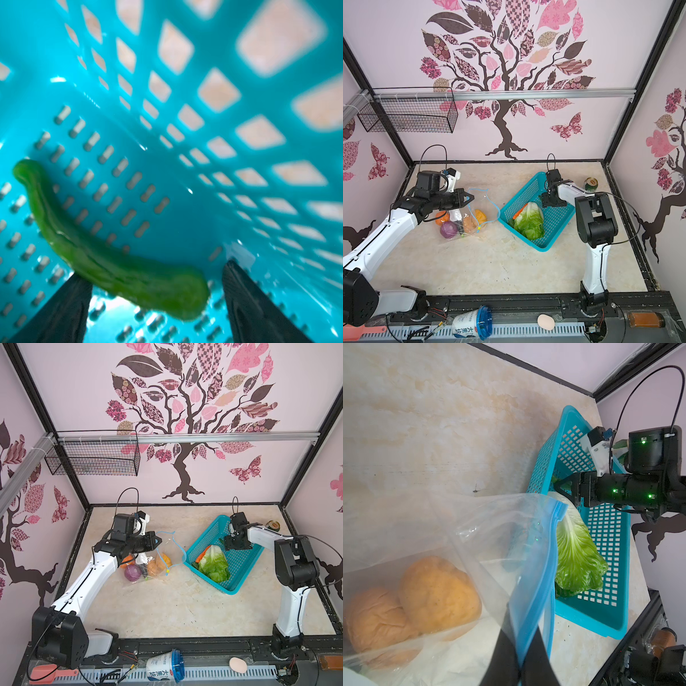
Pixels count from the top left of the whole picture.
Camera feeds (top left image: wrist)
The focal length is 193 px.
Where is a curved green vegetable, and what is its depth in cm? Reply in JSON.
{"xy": [104, 252], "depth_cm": 9.3}
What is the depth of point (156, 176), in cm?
9.7
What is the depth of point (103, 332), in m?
0.102
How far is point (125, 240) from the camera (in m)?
0.099
